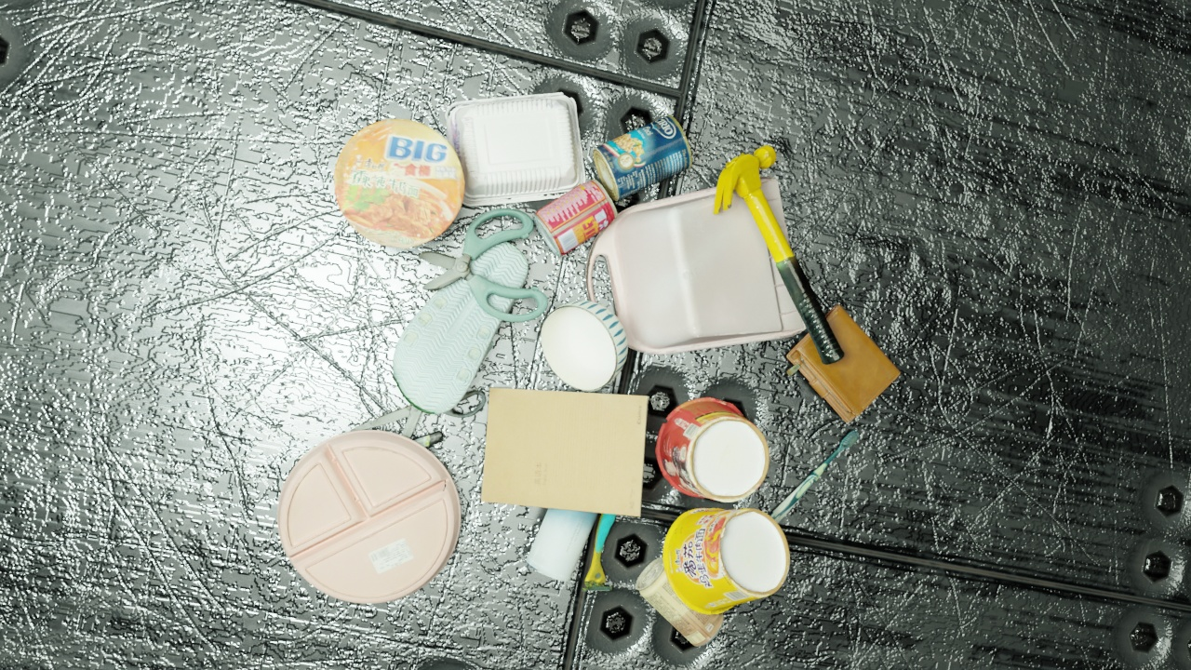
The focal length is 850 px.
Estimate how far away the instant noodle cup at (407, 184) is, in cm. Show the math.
Opposite edges: (333, 184), (464, 184)
Real size across the view: about 16.1 cm
Size in pixels = 464 - 333 = 131 px
Distance from the camera = focal length * real size / size in pixels = 850 * 16.1 / 131 = 104.5 cm
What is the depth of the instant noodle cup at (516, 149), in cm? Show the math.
Opposite edges: (447, 137), (578, 123)
Real size across the view: about 17.0 cm
Size in pixels = sqrt((578 - 447)^2 + (137 - 123)^2) = 132 px
Distance from the camera = focal length * real size / size in pixels = 850 * 17.0 / 132 = 109.5 cm
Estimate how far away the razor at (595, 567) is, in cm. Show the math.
Opposite edges: (602, 514), (596, 591)
Real size across the view: about 10.3 cm
Size in pixels = sqrt((602 - 596)^2 + (591 - 514)^2) = 77 px
Distance from the camera = focal length * real size / size in pixels = 850 * 10.3 / 77 = 113.7 cm
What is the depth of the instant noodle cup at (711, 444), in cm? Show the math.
Opposite edges: (655, 451), (769, 451)
Real size across the view: about 14.8 cm
Size in pixels = 769 - 655 = 114 px
Distance from the camera = focal length * real size / size in pixels = 850 * 14.8 / 114 = 110.4 cm
